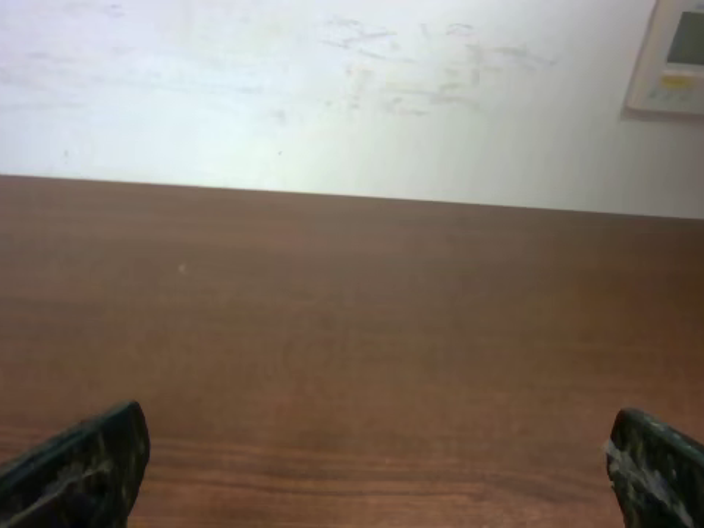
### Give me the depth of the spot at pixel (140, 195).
Approximately 59.2 centimetres.

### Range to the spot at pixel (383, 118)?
It's roughly 57.3 centimetres from the lens.

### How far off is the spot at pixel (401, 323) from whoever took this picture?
Estimated at 40.0 centimetres.

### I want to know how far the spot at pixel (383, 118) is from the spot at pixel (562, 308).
roughly 30.4 centimetres

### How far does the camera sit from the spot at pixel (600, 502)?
The depth is 26.4 centimetres.

